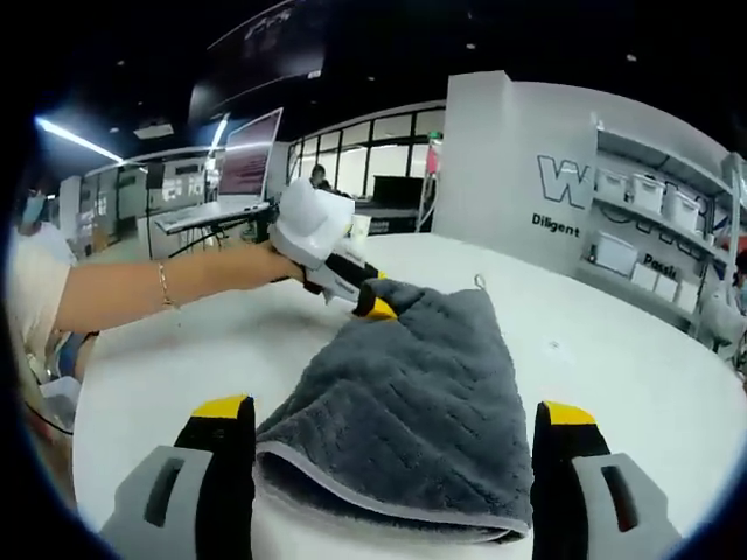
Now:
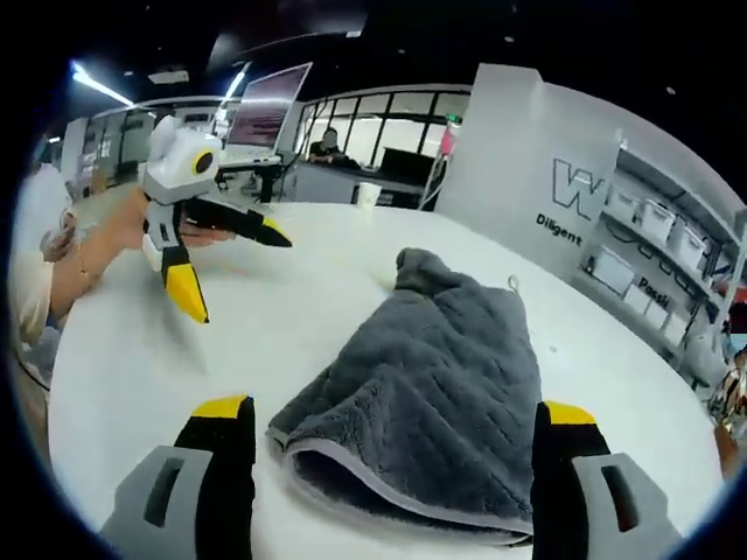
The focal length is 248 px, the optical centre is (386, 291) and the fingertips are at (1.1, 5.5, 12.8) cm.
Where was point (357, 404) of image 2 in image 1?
[307, 413]
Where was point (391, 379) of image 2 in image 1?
[347, 392]
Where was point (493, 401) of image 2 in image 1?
[454, 399]
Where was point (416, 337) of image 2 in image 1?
[375, 351]
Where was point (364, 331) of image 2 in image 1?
[326, 352]
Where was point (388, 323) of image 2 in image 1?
[348, 343]
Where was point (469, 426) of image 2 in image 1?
[428, 426]
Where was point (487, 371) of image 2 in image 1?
[452, 372]
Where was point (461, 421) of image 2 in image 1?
[419, 423]
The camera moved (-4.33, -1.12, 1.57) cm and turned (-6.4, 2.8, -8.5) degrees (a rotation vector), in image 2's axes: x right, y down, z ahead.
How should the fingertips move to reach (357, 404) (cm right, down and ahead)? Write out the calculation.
Match in image 1: (307, 413)
Lens distortion: too large to triangulate
Depth by eye ≈ 12.0 cm
Right of the camera ≈ -1.5 cm
Down from the camera ≈ 6.0 cm
Offset = (right, down, depth) - fingertips = (-1.5, 6.0, 12.0) - (1.1, 5.5, 12.8) = (-2.6, 0.5, -0.8) cm
If I closed now, would that point be between the fingertips? maybe
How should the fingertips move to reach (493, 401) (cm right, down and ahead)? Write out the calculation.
Match in image 1: (454, 399)
Lens distortion: too large to triangulate
Depth by eye ≈ 16.5 cm
Right of the camera ≈ 8.2 cm
Down from the camera ≈ 8.5 cm
Offset = (right, down, depth) - fingertips = (8.2, 8.5, 16.5) - (1.1, 5.5, 12.8) = (7.1, 3.0, 3.7) cm
If I closed now, would that point be between the fingertips? no
